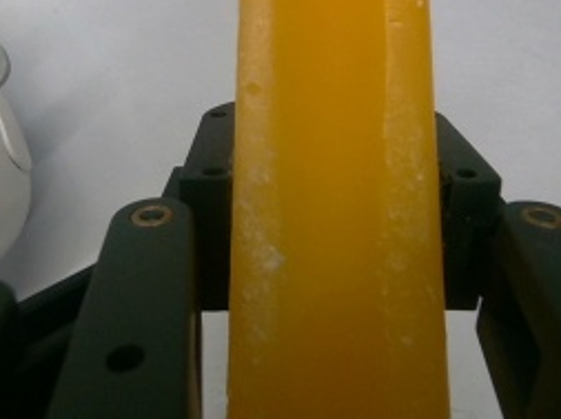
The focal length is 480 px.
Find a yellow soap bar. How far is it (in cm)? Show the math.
Pixel: (335, 287)
Endpoints: (236, 152), (435, 152)
Span in the image = 435 - 236 = 199 px
Physical span: about 3.1 cm
Distance = focal length * physical span / span in the image = 480 * 3.1 / 199 = 7.5 cm
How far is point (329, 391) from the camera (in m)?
0.068
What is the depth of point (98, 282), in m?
0.062
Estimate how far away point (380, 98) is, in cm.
7.5
